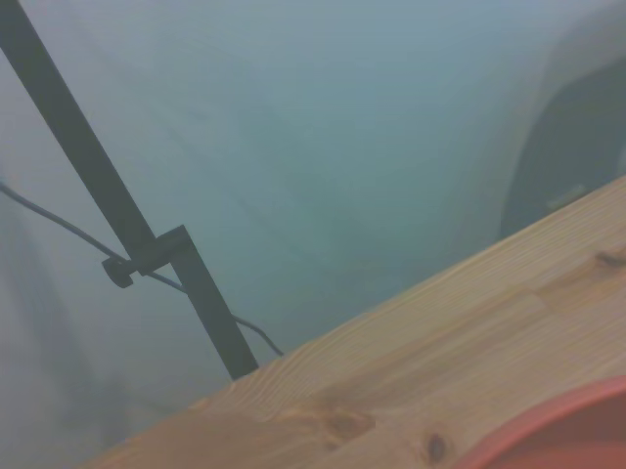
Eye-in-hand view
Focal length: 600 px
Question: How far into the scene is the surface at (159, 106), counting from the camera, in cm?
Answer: 51.2 centimeters

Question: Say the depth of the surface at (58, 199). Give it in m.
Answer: 0.545 meters

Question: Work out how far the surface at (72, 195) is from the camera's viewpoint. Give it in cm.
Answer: 54.7 centimeters

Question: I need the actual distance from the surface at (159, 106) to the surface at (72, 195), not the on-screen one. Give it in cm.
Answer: 11.9 centimeters

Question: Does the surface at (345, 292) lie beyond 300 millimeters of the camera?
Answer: Yes

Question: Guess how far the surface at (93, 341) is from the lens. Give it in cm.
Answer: 68.9 centimeters

